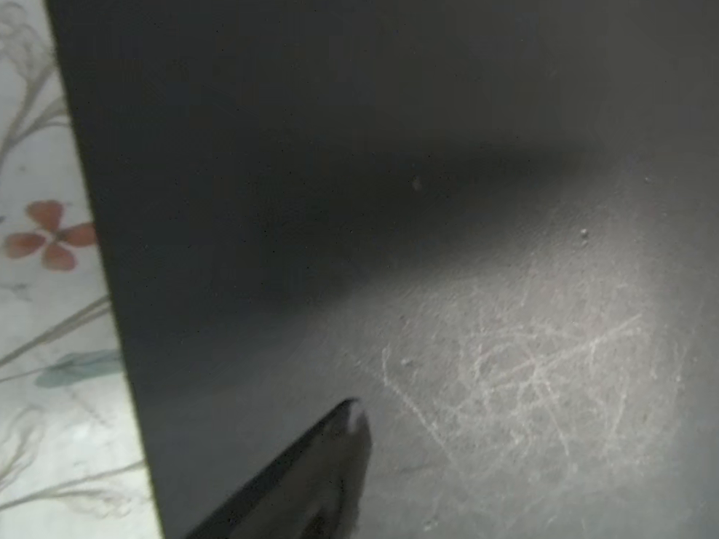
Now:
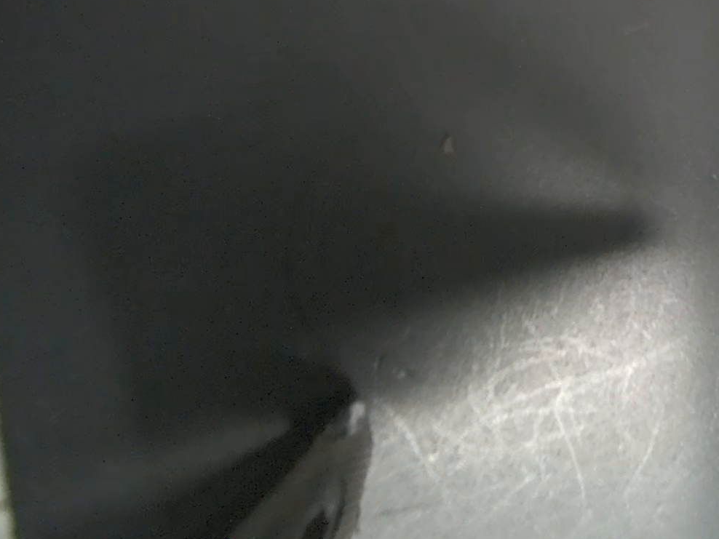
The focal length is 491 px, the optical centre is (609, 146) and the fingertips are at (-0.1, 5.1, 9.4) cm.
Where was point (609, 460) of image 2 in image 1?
[585, 421]
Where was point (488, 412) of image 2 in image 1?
[477, 387]
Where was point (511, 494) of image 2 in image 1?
[505, 453]
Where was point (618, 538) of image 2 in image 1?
[603, 487]
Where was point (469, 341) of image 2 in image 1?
[454, 333]
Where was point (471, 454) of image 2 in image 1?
[467, 422]
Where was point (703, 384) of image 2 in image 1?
[662, 353]
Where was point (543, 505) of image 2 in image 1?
[534, 462]
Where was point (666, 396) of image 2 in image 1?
[630, 365]
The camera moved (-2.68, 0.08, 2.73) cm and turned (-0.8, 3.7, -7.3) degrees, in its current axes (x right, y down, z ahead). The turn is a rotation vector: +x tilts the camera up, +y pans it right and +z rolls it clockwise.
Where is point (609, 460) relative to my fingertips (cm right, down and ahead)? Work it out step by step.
In image 1: (585, 421)
Lens distortion: small
Without the rotation = (585, 421) rotated by (0.8, -3.7, 7.3) degrees = (519, 407)
Disparity in x = 519 - 609 = -90 px
Pixels from centre = 519 - 609 = -90 px
Depth = (focal length * move right - pixels from centre * move ahead) / disparity = (491 * (-2.68) - (-90) * 2.73) / (-90) = (-1315.88 - (-245.7)) / (-90) = -1070.18 / (-90) = 11.9 cm
Right of the camera ≈ 0.0 cm
Down from the camera ≈ 7.1 cm
From the fingertips = (right, down, depth) - fingertips = (0.0, 7.1, 11.9) - (-0.1, 5.1, 9.4) = (0.1, 2.0, 2.5) cm
Between the fingers? no
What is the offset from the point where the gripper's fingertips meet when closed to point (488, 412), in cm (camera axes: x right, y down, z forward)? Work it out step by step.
In image 1: (477, 387)
Lens distortion: small
Without the rotation = (477, 387) rotated by (0.8, -3.7, 7.3) degrees = (414, 363)
Disparity in x = 414 - 488 = -74 px
Pixels from centre = 414 - 609 = -195 px
Depth = (focal length * move right - pixels from centre * move ahead) / disparity = (491 * (-2.68) - (-195) * 2.73) / (-74) = (-1315.88 - (-532.35)) / (-74) = -783.53 / (-74) = 10.6 cm
Right of the camera ≈ -2.6 cm
Down from the camera ≈ 5.4 cm
From the fingertips = (right, down, depth) - fingertips = (-2.6, 5.4, 10.6) - (-0.1, 5.1, 9.4) = (-2.5, 0.3, 1.2) cm
Between the fingers? maybe
